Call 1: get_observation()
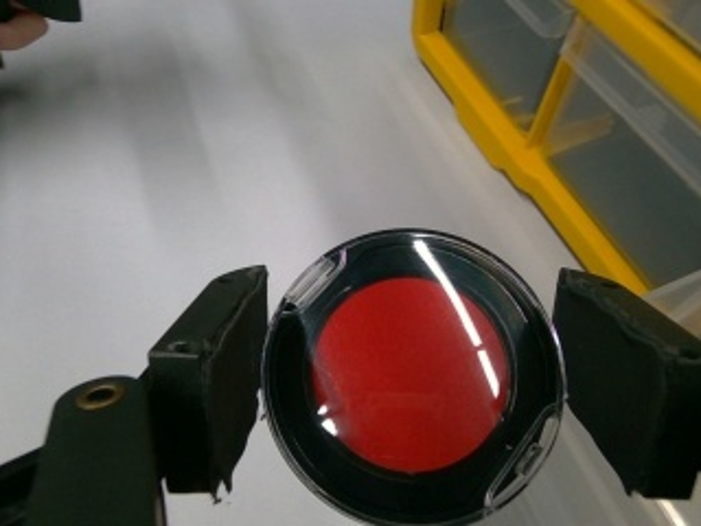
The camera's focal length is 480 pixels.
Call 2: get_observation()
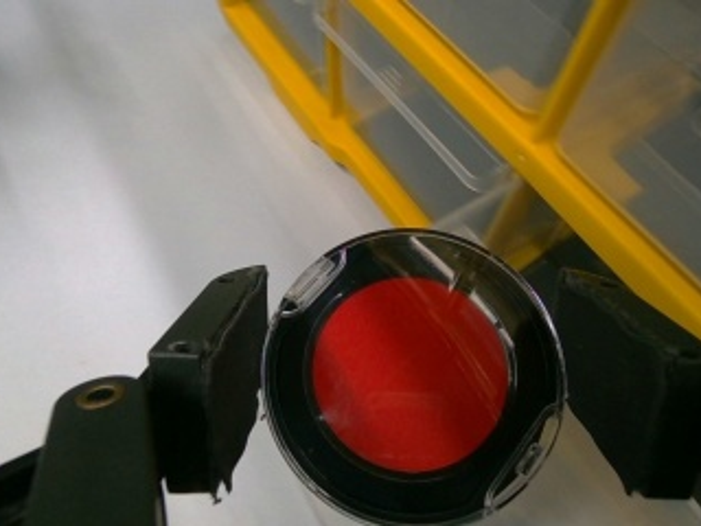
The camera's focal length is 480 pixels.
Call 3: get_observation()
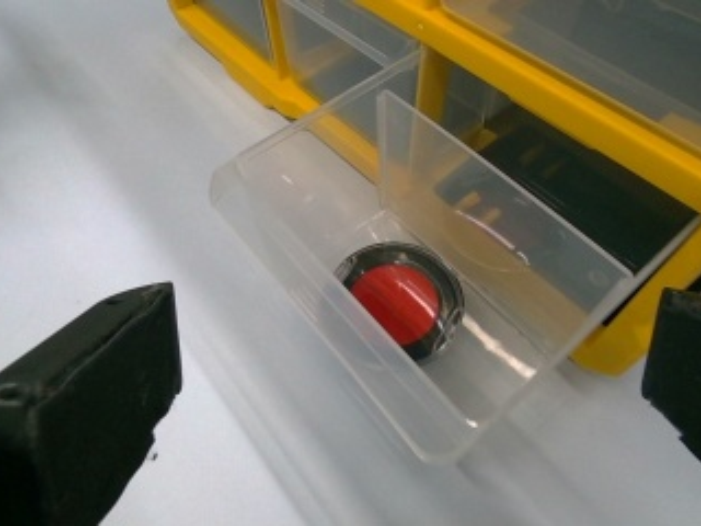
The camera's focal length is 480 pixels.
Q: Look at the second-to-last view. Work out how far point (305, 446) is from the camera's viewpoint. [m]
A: 0.079
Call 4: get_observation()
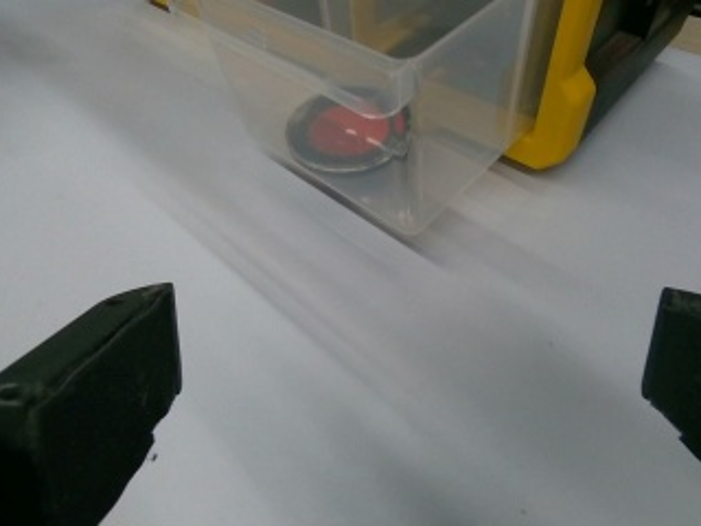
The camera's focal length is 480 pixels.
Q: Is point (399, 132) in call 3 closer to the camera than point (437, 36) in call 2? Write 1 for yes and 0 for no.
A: 0
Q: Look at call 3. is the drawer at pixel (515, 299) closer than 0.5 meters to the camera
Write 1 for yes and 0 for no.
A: 1
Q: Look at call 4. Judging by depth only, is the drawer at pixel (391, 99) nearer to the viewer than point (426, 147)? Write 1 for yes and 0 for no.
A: 1
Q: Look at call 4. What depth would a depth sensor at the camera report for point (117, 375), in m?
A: 0.069
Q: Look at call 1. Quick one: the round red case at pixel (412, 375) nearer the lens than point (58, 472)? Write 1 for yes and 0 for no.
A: 0
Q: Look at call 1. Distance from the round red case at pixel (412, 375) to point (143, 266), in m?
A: 0.222
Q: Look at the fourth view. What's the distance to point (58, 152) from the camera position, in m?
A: 0.294
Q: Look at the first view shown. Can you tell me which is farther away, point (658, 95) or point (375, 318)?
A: point (658, 95)
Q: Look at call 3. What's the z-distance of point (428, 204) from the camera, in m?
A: 0.212
